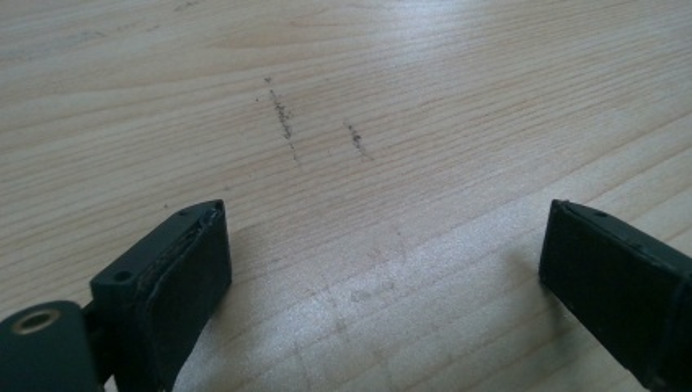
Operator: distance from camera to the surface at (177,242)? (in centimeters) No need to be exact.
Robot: 7 cm
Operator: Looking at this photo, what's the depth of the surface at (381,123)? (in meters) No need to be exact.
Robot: 0.12 m
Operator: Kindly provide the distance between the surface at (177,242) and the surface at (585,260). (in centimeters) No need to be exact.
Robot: 8 cm
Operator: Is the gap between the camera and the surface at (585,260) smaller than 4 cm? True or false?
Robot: false
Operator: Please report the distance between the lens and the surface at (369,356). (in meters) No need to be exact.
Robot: 0.09 m
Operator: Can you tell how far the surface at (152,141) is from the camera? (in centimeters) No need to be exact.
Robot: 12 cm
